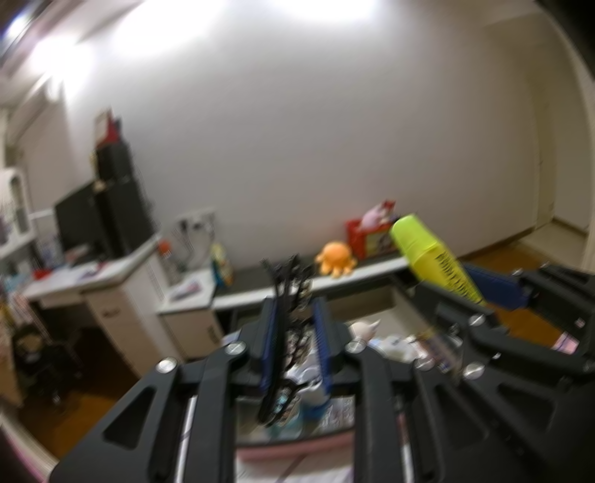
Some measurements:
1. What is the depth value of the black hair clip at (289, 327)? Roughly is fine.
11 centimetres.
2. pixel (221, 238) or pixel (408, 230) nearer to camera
Pixel (408, 230).
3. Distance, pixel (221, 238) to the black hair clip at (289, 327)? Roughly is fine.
126 centimetres.
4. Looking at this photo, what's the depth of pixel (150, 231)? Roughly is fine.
114 centimetres.
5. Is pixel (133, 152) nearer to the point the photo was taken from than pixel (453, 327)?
No.
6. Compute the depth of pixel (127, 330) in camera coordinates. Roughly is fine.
82 centimetres.
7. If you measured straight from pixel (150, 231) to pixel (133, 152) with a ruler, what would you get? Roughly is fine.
50 centimetres.
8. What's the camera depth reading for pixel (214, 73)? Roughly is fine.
97 centimetres.
